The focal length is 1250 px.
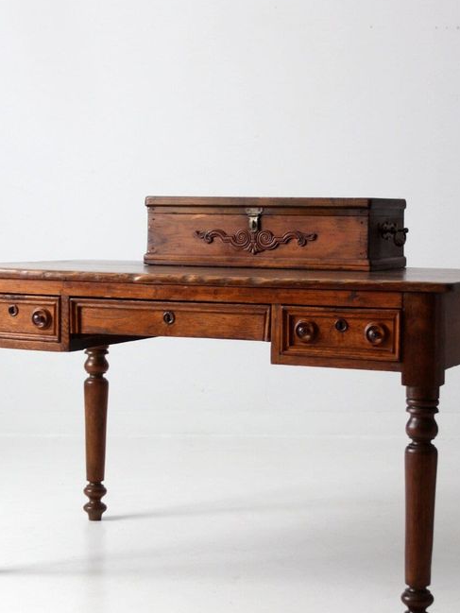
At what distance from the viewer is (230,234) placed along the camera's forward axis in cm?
385

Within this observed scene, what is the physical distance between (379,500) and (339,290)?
1.82 meters

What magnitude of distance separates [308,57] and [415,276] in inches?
112

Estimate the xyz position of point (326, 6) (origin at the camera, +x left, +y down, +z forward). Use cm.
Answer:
(-46, -143, 599)

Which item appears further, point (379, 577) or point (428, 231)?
point (428, 231)

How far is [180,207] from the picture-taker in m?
3.92

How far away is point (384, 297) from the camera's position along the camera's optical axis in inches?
126

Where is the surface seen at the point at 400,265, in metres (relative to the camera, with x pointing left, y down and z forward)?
(-0.54, -0.13, 3.96)

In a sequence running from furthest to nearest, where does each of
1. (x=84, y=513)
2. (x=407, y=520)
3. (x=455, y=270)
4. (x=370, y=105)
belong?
1. (x=370, y=105)
2. (x=84, y=513)
3. (x=455, y=270)
4. (x=407, y=520)

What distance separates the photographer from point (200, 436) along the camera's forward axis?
6.18 m

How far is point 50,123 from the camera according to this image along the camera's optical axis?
6.19 m

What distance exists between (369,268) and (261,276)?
435mm

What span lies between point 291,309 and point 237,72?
2.98 metres

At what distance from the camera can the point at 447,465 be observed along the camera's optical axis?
553 centimetres

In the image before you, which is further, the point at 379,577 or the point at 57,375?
the point at 57,375

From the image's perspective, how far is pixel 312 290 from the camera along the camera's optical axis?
3.28 meters

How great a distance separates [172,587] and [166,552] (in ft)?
1.24

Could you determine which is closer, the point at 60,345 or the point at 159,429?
the point at 60,345

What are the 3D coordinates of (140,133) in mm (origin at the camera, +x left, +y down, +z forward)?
(440, -848, 6144)

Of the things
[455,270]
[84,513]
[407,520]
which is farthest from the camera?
[84,513]

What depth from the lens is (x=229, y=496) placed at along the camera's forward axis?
4933mm

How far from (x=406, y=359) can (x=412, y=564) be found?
1.80 ft

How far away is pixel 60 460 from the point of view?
5636 millimetres
